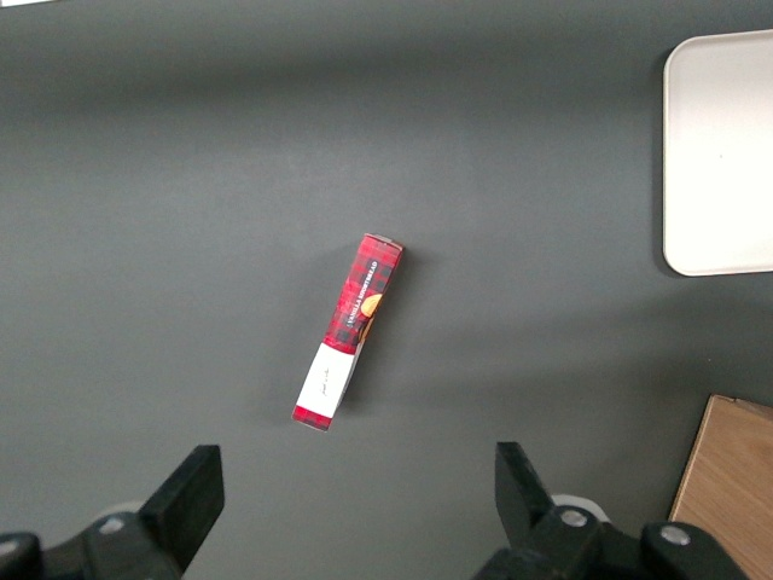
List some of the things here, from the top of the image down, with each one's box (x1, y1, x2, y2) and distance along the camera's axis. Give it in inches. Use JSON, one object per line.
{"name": "white tray", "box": [663, 30, 773, 276], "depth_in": 21.1}
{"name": "red plaid box", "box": [292, 234, 403, 430], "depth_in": 18.6}
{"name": "brown wooden box", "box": [670, 395, 773, 580], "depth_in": 20.1}

